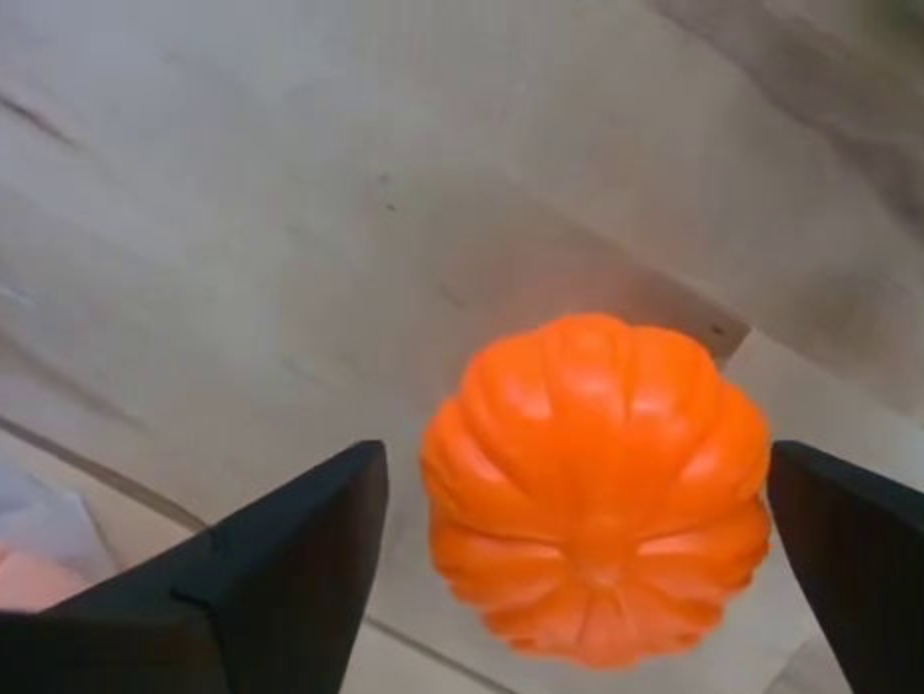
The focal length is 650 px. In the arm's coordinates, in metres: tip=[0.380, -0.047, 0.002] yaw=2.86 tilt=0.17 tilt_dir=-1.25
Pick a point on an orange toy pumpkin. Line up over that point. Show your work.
Orange toy pumpkin: at (599, 443)
Going straight down, the gripper lands at: (597, 468)
Gap right in the picture ≈ 0.000 m
Gap up in the picture ≈ 0.015 m
Picture right, in the arm's axes = (cos(yaw), sin(yaw)) = (cos(2.86), sin(2.86)) = (-0.961, 0.278)
Picture up, in the arm's axes = (-sin(yaw), cos(yaw)) = (-0.278, -0.961)
Move = gap right * picture right + gap up * picture up = 0.000 * (-0.961, 0.278) + 0.015 * (-0.278, -0.961) = (-0.004, -0.014) m
Target = tip + move = (0.380, -0.047) + (-0.004, -0.014) = (0.376, -0.061) m
Distance to move = sqrt((-0.004)^2 + (-0.014)^2) = 0.015 m
Already lined up (within 0.02 m)? 0.015 < 0.02, so yes
